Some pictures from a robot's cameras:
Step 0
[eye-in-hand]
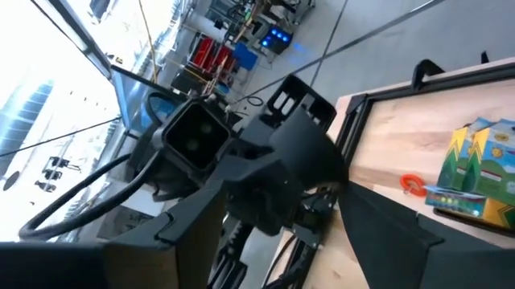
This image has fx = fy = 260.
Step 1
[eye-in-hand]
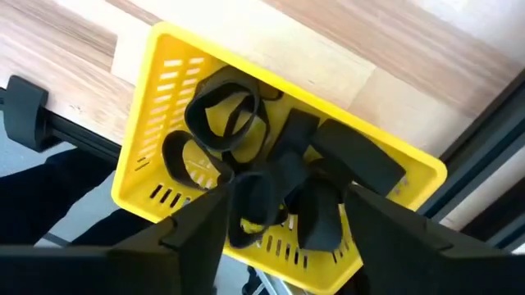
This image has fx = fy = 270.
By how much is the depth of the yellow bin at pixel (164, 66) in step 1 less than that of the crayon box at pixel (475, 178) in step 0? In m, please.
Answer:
0.218
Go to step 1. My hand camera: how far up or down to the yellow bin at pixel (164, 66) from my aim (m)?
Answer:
up 0.047
